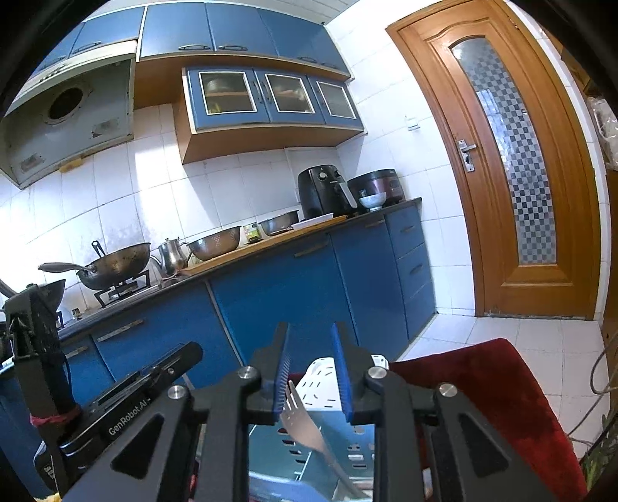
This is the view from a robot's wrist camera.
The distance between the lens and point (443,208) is 120.2 cm.
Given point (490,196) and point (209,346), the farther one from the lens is point (490,196).
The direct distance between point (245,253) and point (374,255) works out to 60.2 cm.
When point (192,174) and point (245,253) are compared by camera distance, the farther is point (192,174).
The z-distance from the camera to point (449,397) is 6.3 cm.
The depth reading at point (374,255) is 103.4 cm.
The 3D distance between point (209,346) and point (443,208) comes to 135.3 cm.
